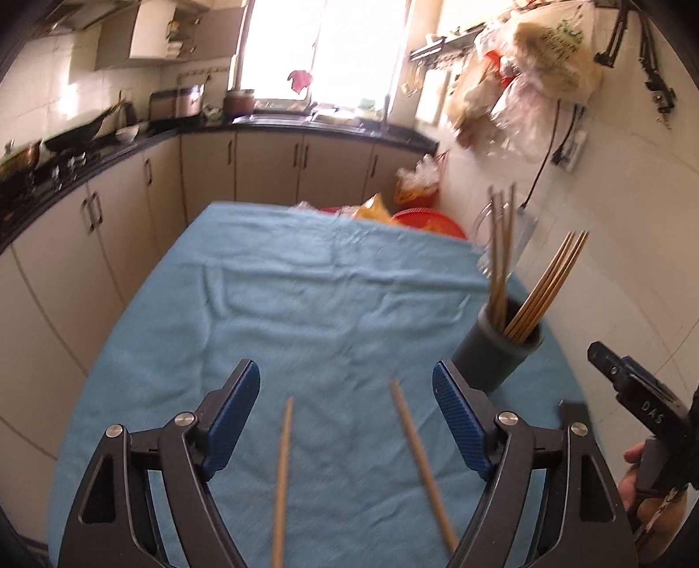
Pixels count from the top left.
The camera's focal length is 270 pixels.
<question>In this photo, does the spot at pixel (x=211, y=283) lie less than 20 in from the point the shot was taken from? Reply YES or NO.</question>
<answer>YES</answer>
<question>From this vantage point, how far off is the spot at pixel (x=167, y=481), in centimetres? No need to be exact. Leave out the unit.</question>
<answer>4</answer>
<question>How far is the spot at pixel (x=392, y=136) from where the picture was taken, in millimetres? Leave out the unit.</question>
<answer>1357</answer>
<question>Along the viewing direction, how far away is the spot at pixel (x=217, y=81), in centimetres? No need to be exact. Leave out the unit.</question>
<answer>132</answer>
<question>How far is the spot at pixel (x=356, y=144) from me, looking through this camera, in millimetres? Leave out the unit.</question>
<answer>1274</answer>
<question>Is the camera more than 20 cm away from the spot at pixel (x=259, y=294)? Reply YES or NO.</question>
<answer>YES</answer>
